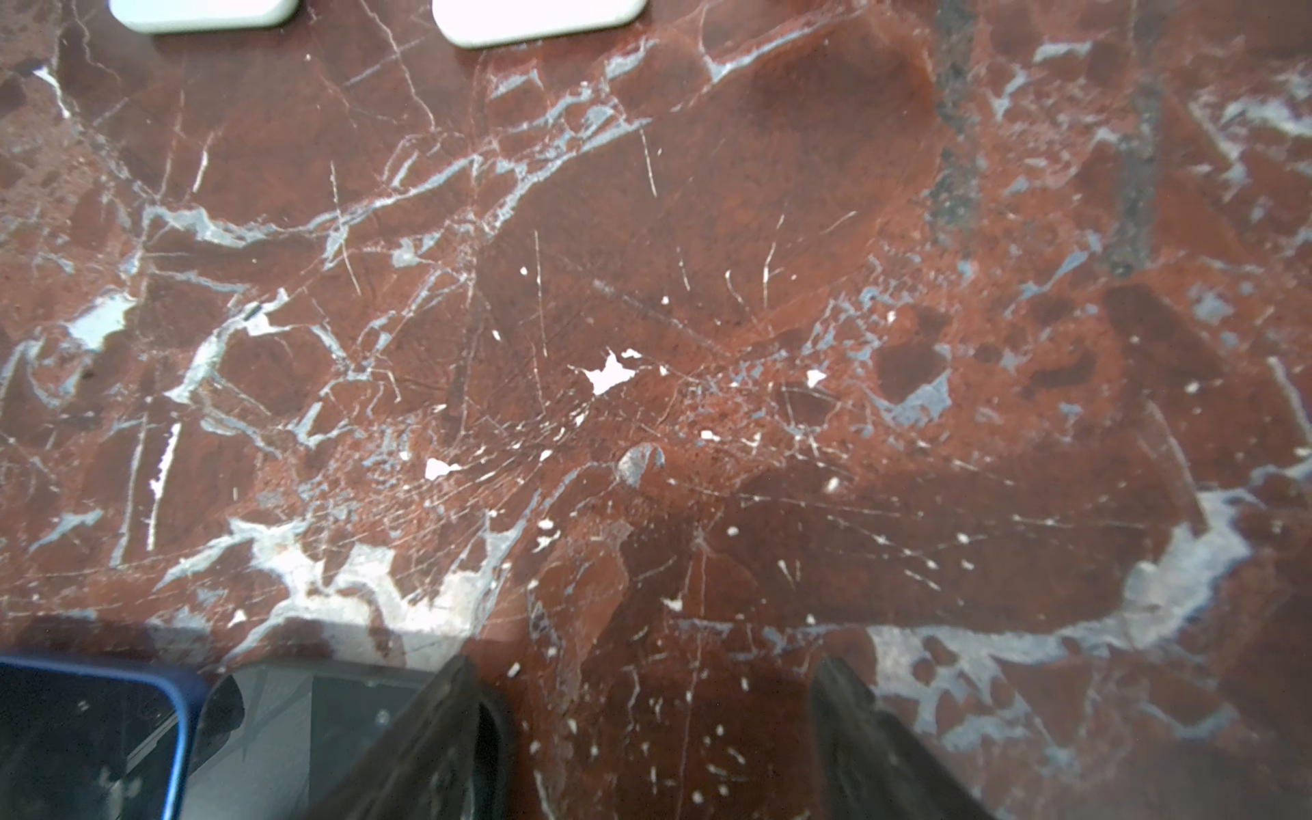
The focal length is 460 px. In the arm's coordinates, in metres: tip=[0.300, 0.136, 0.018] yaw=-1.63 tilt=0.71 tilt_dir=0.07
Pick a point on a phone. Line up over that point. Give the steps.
Phone: pixel (320, 716)
Where the gripper would land: (650, 661)
Offset right in the picture ≈ -0.074 m
Offset up in the picture ≈ -0.011 m
Picture right, in the arm's axes = (cos(yaw), sin(yaw)) = (cos(-1.63), sin(-1.63)) = (-0.059, -0.998)
Picture up, in the arm's axes = (-sin(yaw), cos(yaw)) = (0.998, -0.059)
Move = offset right × picture right + offset up × picture up = -0.074 × (-0.059, -0.998) + (-0.011) × (0.998, -0.059) = (-0.007, 0.075) m
New position = tip + move = (0.300, 0.136) + (-0.007, 0.075) = (0.293, 0.211) m
Length of the move = √((-0.007)² + 0.075²) = 0.075 m
Lined up already (within 0.02 m)? 0.075 ≥ 0.02, so no
